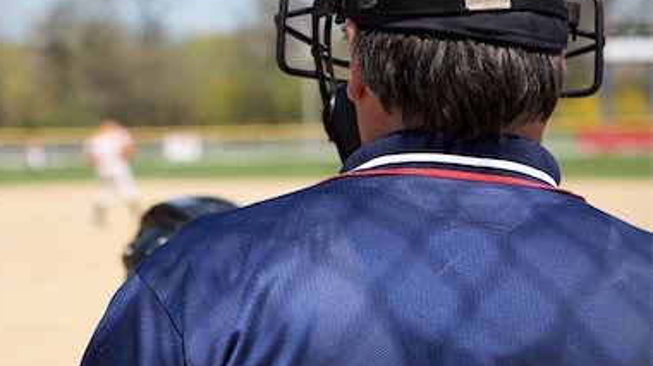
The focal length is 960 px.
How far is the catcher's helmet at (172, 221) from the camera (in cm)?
288.1
